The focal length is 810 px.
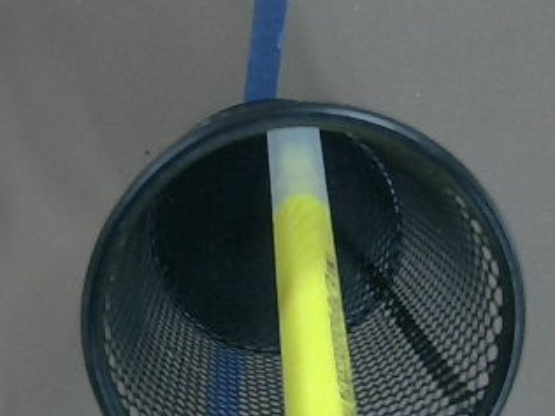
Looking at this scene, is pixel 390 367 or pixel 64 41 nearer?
pixel 390 367

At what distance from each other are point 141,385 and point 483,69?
0.480ft

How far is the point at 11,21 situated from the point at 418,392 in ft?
0.528

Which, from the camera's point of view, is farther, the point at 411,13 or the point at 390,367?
the point at 411,13

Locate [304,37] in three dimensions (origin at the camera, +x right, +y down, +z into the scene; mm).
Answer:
(8, -53, 253)

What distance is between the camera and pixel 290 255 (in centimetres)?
20.1

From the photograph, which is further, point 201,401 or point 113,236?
point 201,401

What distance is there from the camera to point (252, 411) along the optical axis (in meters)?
0.220

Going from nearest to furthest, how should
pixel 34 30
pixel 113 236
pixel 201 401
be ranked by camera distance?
pixel 113 236, pixel 201 401, pixel 34 30

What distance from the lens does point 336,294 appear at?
7.75 inches

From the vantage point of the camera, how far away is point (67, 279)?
0.860 feet

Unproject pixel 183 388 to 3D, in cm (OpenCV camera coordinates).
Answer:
(-2.4, 4.6, 20.9)

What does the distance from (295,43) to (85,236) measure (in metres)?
0.091

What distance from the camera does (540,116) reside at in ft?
0.859

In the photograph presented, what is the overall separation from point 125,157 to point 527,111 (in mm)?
128

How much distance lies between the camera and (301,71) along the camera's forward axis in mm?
254

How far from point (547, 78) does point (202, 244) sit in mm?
121

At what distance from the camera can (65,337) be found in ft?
0.872

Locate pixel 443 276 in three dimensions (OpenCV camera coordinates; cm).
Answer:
(4.3, 1.8, 21.3)

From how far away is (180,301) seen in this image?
26.1cm

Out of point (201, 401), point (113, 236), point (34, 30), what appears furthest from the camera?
point (34, 30)

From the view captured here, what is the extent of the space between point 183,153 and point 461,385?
8.1 cm

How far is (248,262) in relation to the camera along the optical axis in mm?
261
